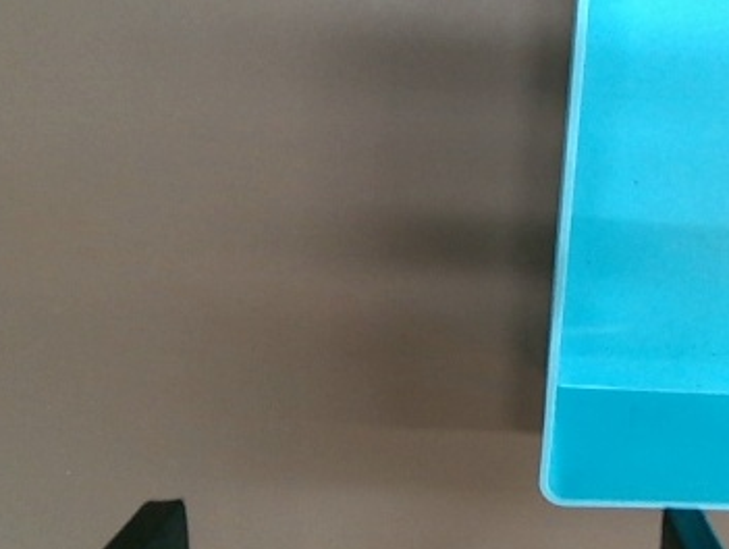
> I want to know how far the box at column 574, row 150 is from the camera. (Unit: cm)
34.3 centimeters.
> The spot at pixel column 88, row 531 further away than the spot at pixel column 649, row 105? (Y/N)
Y.
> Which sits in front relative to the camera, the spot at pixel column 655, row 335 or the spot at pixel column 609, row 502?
The spot at pixel column 609, row 502.
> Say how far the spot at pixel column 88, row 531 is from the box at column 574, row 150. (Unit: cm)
44.7 centimeters.
